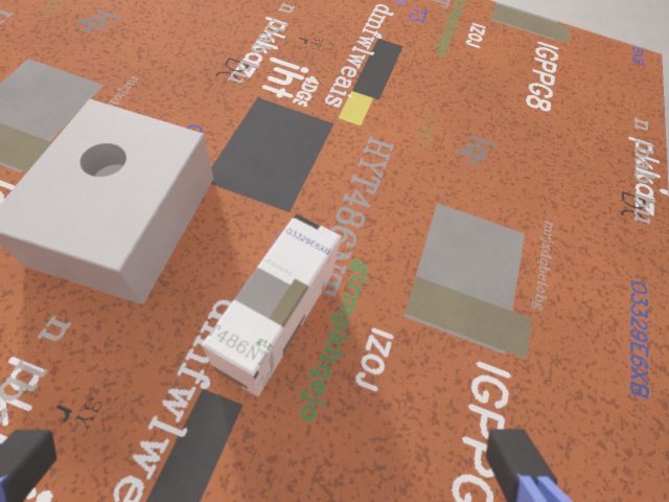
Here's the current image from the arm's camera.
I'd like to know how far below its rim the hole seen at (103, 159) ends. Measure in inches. around 0.5 inches
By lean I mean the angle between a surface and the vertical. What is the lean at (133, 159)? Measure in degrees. around 90°
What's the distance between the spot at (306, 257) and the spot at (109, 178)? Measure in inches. around 2.9 inches
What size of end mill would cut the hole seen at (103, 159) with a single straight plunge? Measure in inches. around 0.6 inches
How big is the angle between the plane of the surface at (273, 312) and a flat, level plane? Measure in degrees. around 0°
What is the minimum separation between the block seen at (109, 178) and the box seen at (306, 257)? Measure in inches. around 1.4 inches
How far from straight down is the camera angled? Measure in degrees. around 30°
